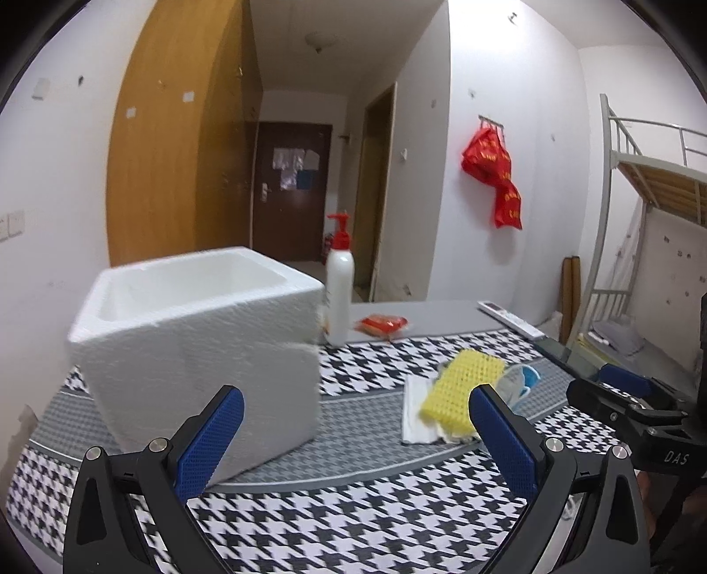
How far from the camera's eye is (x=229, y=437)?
9.0 cm

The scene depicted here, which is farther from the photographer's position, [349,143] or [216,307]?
[349,143]

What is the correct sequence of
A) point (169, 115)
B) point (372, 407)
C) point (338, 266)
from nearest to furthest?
point (372, 407), point (338, 266), point (169, 115)

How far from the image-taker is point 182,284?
0.26 meters

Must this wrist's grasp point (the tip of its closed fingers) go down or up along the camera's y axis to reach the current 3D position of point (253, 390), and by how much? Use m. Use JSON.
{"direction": "down", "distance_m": 0.025}

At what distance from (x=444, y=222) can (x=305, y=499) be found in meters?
1.45

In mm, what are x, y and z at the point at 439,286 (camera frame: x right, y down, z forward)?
(487, -121, 1528)

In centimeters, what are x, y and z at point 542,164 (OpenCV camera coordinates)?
(132.5, -101.1, 138.9)

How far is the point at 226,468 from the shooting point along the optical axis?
0.18 m

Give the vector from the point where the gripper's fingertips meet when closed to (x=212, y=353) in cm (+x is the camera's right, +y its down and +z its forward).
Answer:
(-8.7, -0.7, 1.8)

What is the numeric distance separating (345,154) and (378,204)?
112.5 cm

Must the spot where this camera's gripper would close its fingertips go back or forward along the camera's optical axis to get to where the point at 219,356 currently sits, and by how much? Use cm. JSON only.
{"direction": "forward", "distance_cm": 2.2}

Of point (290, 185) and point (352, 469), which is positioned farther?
point (290, 185)

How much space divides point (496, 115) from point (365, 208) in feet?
5.75

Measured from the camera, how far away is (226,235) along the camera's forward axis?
6.522ft

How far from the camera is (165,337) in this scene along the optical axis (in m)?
0.12

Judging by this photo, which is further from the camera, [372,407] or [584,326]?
[584,326]

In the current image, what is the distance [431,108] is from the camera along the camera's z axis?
128.6 centimetres

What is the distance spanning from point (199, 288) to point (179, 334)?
16.6 centimetres

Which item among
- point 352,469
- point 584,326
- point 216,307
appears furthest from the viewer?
point 584,326

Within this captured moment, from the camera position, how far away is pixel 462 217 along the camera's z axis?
139.4 centimetres

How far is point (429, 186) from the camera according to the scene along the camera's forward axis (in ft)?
4.70

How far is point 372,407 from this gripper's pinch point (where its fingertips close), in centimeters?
19.5

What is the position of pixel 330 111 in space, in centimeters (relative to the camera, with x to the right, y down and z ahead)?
(-35.9, -280.2, 313.0)

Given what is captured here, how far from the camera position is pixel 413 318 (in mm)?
551

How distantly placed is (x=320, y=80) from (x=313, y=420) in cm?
383.3

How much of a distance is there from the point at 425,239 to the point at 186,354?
1546 millimetres
